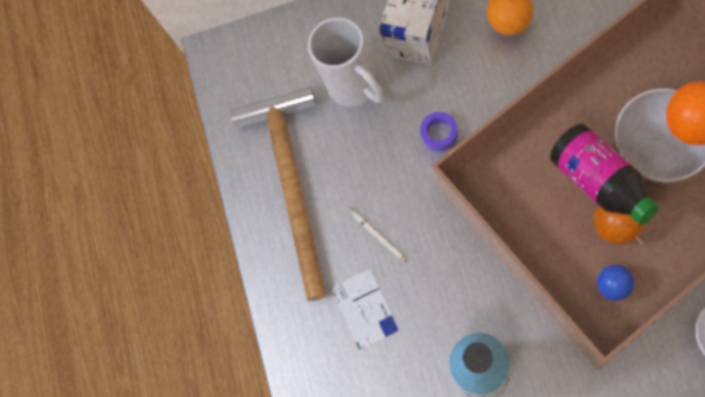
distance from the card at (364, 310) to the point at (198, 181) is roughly 0.905 m
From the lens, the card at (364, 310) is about 1.031 m away.
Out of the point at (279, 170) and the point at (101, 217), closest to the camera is the point at (279, 170).
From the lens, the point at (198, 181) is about 1.849 m away.
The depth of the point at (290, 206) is 1.064 m.
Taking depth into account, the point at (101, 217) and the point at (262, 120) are 0.863 m apart.
